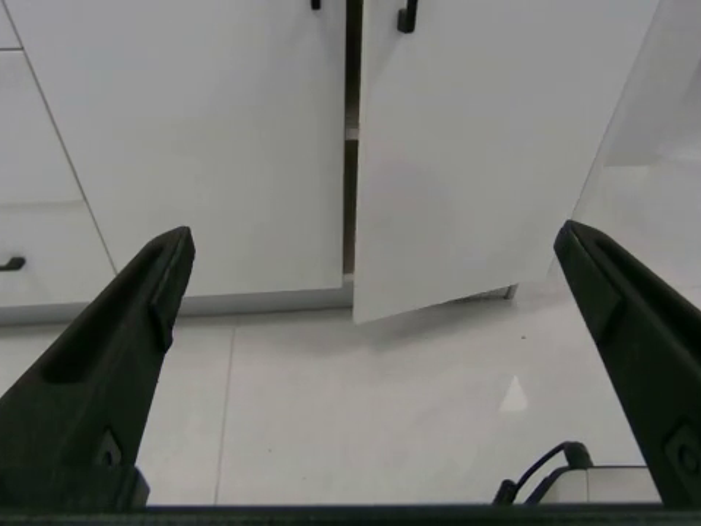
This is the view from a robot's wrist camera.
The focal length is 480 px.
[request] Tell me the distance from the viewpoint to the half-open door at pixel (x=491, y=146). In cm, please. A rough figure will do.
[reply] 71
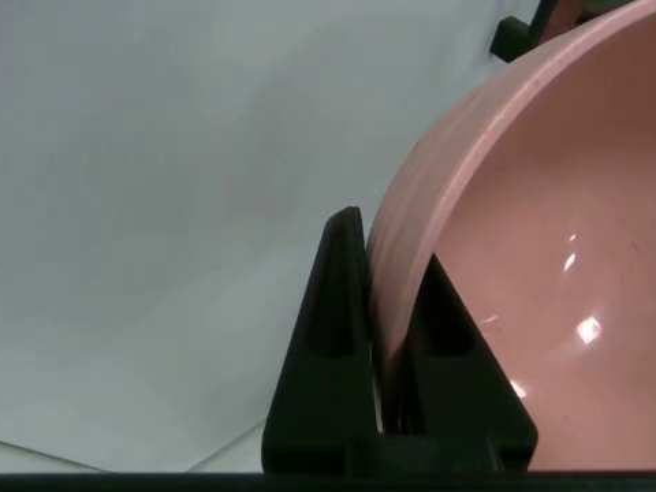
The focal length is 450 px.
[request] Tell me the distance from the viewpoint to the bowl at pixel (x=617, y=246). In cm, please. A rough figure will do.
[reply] 16
